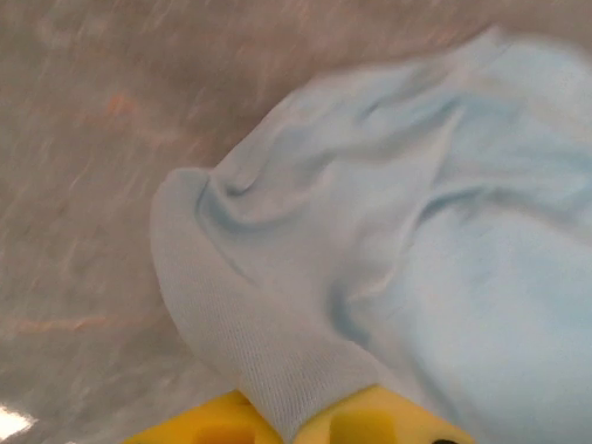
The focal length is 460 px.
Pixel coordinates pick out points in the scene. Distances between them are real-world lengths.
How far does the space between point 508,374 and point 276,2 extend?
0.309m

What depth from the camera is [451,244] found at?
0.330m

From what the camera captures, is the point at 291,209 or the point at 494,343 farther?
the point at 494,343

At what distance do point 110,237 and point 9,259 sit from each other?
0.056 metres

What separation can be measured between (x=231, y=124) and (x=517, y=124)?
0.700 feet

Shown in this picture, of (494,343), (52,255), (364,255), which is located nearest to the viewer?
(52,255)

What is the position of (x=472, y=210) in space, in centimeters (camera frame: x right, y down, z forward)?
(12.8, -0.9, 33.6)

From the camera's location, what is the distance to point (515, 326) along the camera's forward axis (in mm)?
337

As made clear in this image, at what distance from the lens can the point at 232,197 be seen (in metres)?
0.290

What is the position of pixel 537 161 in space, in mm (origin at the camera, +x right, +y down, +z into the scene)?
(183, -46, 350)

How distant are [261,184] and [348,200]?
5.9cm

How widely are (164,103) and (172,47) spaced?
0.038 m

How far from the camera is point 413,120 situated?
0.332m

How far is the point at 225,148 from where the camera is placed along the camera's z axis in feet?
0.973

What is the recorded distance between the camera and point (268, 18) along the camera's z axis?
31.2 centimetres

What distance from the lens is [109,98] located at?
28.2 centimetres

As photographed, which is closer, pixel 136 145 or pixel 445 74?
pixel 136 145

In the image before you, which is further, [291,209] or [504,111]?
[504,111]

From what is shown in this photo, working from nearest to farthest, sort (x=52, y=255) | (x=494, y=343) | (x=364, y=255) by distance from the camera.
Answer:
(x=52, y=255)
(x=364, y=255)
(x=494, y=343)

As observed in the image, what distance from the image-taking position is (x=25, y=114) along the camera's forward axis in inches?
10.61

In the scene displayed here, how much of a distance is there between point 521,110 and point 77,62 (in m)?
0.311

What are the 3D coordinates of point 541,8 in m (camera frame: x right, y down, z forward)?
(0.197, -0.171, 0.370)

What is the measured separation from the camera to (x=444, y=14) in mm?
347
